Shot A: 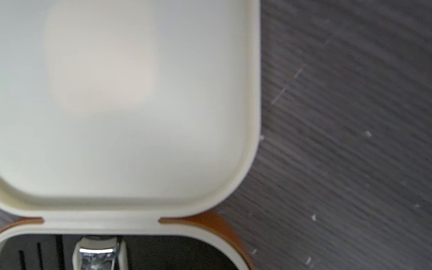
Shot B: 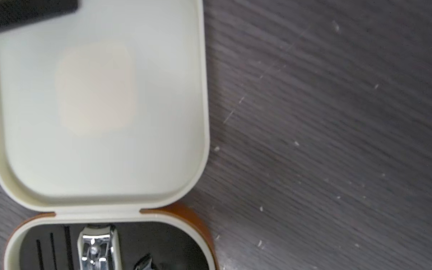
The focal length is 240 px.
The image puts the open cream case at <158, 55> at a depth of 11.4 cm.
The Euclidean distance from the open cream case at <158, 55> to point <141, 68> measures 1.0 cm.
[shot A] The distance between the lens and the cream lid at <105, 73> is 7.9 cm.
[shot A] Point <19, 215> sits 8.7 cm from the camera.
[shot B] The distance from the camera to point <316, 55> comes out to 12.1 cm.
